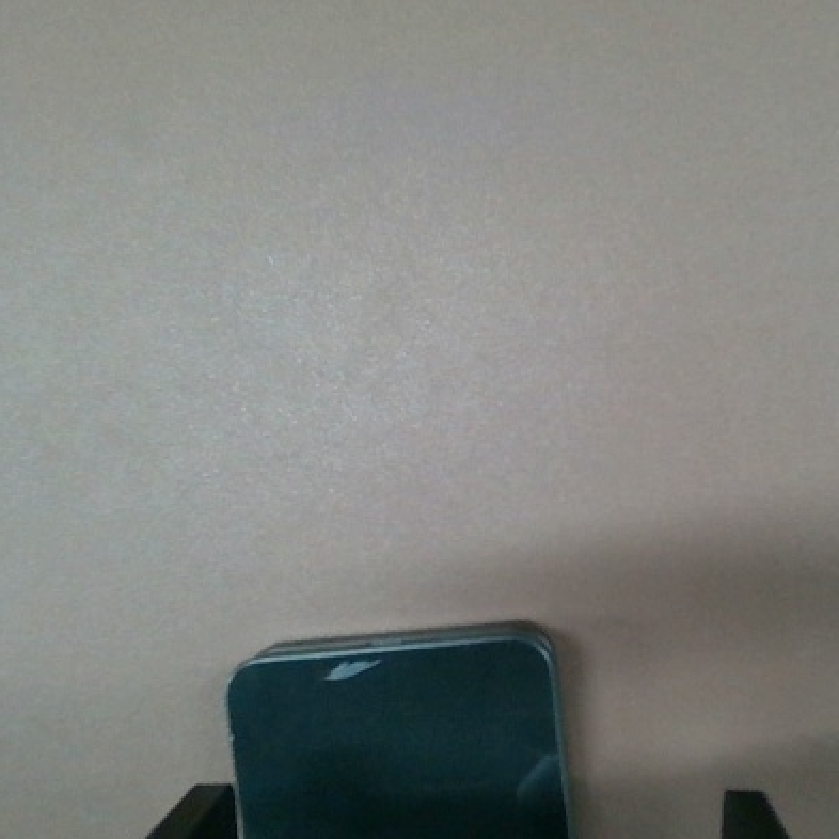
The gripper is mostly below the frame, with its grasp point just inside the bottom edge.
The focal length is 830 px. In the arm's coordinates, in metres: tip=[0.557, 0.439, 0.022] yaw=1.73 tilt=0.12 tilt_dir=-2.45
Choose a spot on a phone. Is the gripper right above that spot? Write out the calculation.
Phone: at (400, 756)
Spot straight below the gripper: (494, 785)
Error right in the image ≈ -0.020 m
Error up in the image ≈ 0.006 m
Image right, in the arm's axes = (cos(yaw), sin(yaw)) = (cos(1.73), sin(1.73)) = (-0.159, 0.987)
Image up, in the arm's axes = (-sin(yaw), cos(yaw)) = (-0.987, -0.159)
Move = error right × image right + error up × image up = -0.020 × (-0.159, 0.987) + 0.006 × (-0.987, -0.159) = (-0.003, -0.021) m
Goal = tip + move = (0.557, 0.439) + (-0.003, -0.021) = (0.554, 0.418) m
Distance to move = √((-0.003)² + (-0.021)²) = 0.021 m
Lined up (within 0.02 m)? 0.021 ≥ 0.02, so no
